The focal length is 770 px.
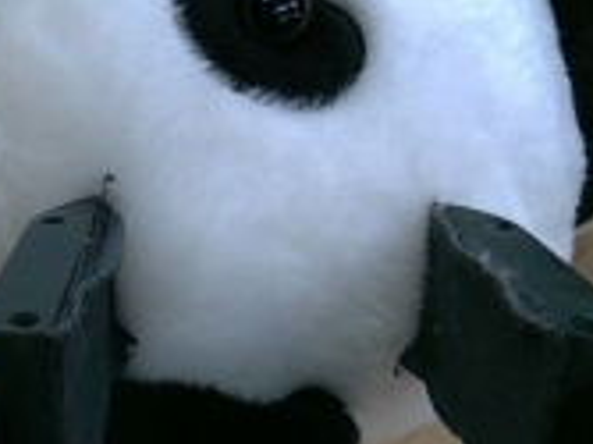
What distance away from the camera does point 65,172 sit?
0.10 meters

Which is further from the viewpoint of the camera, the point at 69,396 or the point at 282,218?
the point at 282,218

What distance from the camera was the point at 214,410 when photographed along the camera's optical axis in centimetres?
10.9

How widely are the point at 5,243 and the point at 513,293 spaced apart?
0.217ft

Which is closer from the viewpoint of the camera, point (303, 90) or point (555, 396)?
point (555, 396)

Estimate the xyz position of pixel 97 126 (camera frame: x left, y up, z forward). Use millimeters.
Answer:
(25, 12, 95)

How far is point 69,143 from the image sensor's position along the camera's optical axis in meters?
0.10

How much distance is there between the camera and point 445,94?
102mm

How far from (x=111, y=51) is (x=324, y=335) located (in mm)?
45

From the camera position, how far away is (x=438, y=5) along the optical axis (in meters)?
0.12

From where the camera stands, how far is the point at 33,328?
0.07 meters

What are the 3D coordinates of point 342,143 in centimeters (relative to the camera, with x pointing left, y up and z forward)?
(-0.5, 1.0, 10.0)

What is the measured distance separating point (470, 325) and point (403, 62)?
0.04 meters

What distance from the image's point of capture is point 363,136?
0.10 m

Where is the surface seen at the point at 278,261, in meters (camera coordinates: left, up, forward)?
(0.003, -0.005, 0.103)

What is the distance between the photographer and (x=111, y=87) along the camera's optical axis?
95 millimetres

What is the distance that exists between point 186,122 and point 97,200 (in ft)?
0.05

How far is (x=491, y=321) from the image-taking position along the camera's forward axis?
0.08 m

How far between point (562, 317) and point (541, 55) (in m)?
0.06
